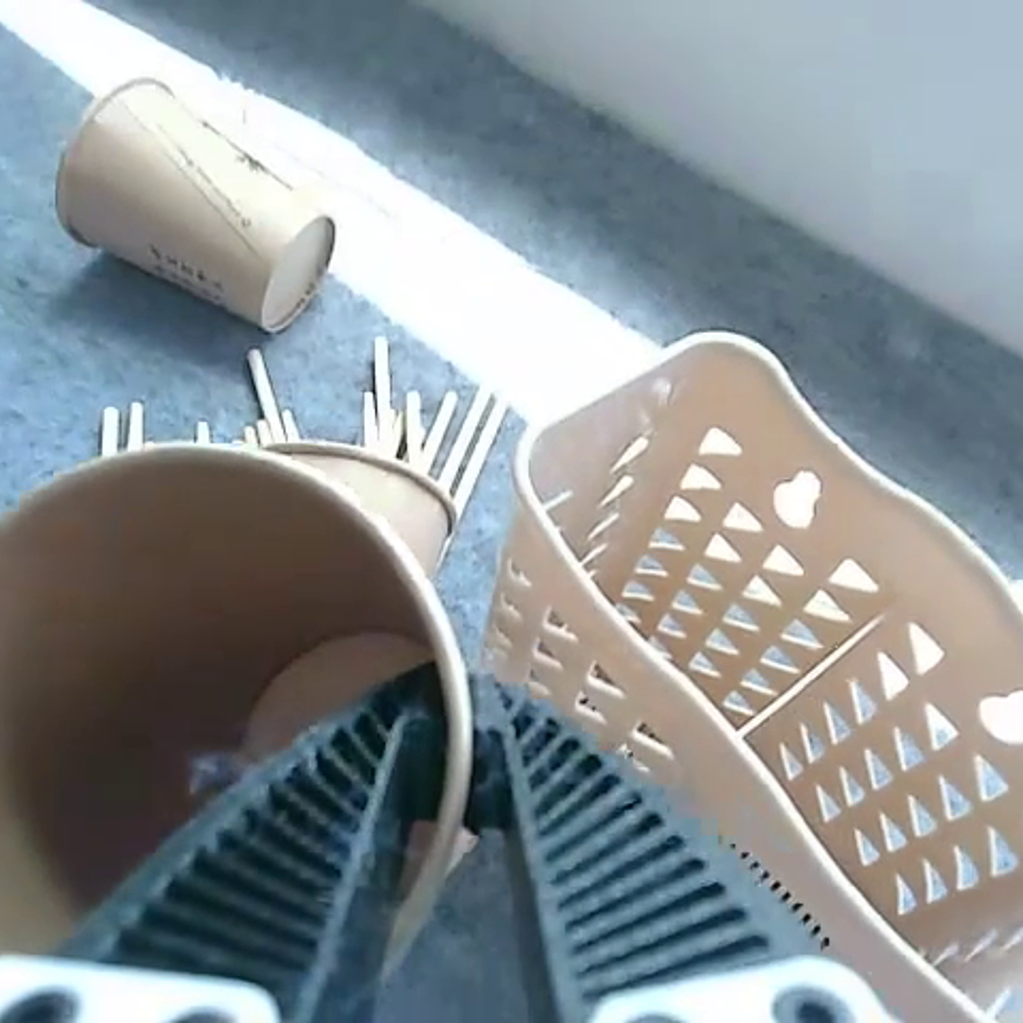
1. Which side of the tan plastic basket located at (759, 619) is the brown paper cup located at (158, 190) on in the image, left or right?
Left
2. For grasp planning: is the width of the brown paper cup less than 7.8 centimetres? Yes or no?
Yes
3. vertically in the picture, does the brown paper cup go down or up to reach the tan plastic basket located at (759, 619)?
Down
